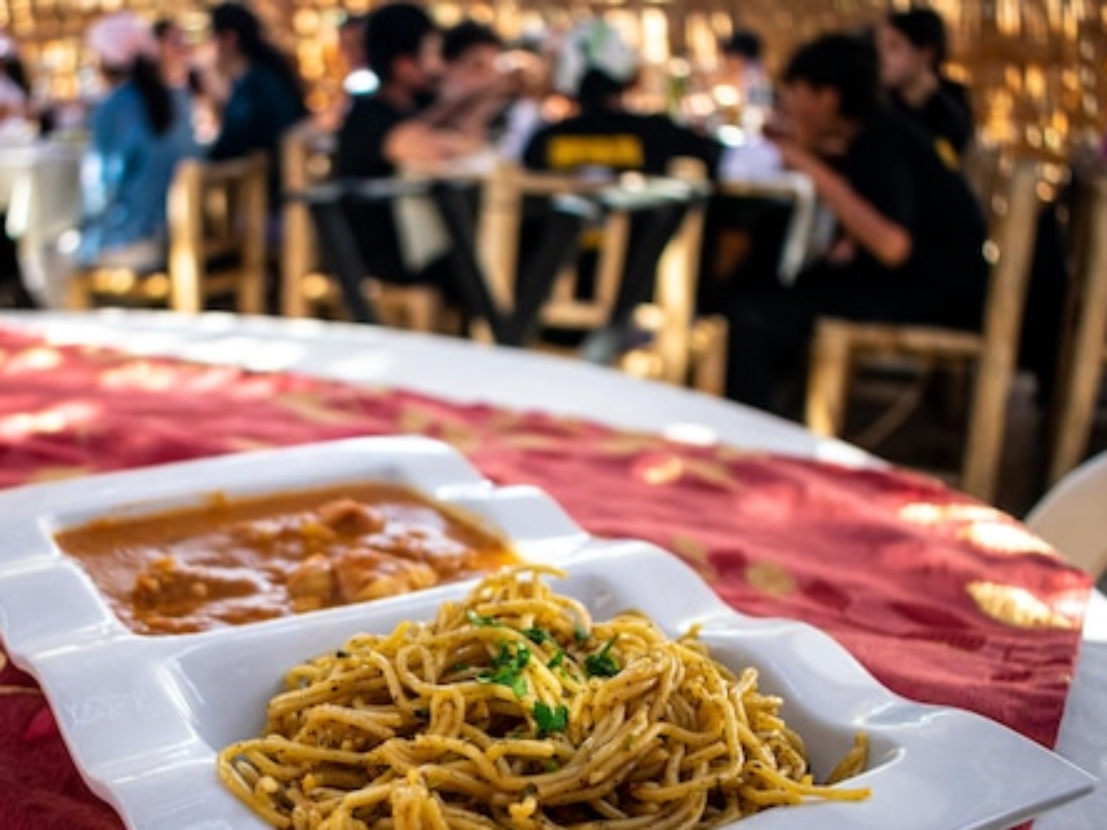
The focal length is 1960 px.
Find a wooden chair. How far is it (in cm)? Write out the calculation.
Location: (945, 343)
Edges: (835, 433), (1035, 166)
Size in pixels = √((1035 - 835)² + (433 - 166)²) = 334 px
Physical size ≈ 75.0 cm
Depth = focal length · physical size / size in pixels = 1960 · 75.0 / 334 = 440.1 cm
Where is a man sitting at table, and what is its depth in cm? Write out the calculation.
Location: (873, 223)
Edges: (793, 413), (873, 48)
Size in pixels = √((873 - 793)² + (413 - 48)²) = 374 px
Physical size ≈ 88.2 cm
Depth = focal length · physical size / size in pixels = 1960 · 88.2 / 374 = 462.2 cm
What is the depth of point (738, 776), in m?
1.669
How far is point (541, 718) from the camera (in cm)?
169.1
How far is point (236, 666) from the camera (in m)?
1.777
